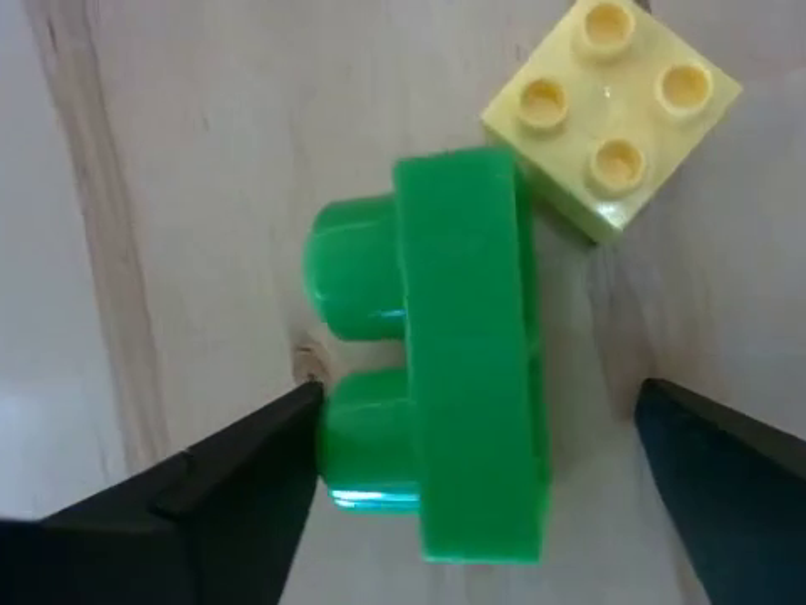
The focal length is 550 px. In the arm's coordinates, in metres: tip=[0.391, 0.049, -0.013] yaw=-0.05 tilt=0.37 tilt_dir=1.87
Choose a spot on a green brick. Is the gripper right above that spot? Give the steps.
Green brick: at (444, 422)
Spot straight below the gripper: (489, 402)
Gap right in the image ≈ -0.005 m
Gap up in the image ≈ 0.003 m
Image right, in the arm's axes = (cos(yaw), sin(yaw)) = (cos(-0.05), sin(-0.05)) = (0.999, -0.050)
Image up, in the arm's axes = (-sin(yaw), cos(yaw)) = (0.050, 0.999)
Move = gap right × image right + gap up × image up = -0.005 × (0.999, -0.050) + 0.003 × (0.050, 0.999) = (-0.005, 0.003) m
Goal = tip + move = (0.391, 0.049) + (-0.005, 0.003) = (0.386, 0.052) m
Distance to move = √((-0.005)² + 0.003²) = 0.006 m
Lined up (within 0.02 m)? 0.006 < 0.02, so yes
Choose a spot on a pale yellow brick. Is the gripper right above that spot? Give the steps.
Pale yellow brick: at (612, 105)
Spot straight below the gripper: (489, 402)
Gap right in the image ≈ 0.020 m
Gap up in the image ≈ 0.051 m
Image right, in the arm's axes = (cos(yaw), sin(yaw)) = (cos(-0.05), sin(-0.05)) = (0.999, -0.050)
Image up, in the arm's axes = (-sin(yaw), cos(yaw)) = (0.050, 0.999)
Move = gap right × image right + gap up × image up = 0.020 × (0.999, -0.050) + 0.051 × (0.050, 0.999) = (0.023, 0.050) m
Goal = tip + move = (0.391, 0.049) + (0.023, 0.050) = (0.414, 0.099) m
Distance to move = √(0.023² + 0.050²) = 0.055 m
Lined up (within 0.02 m)? 0.055 ≥ 0.02, so no
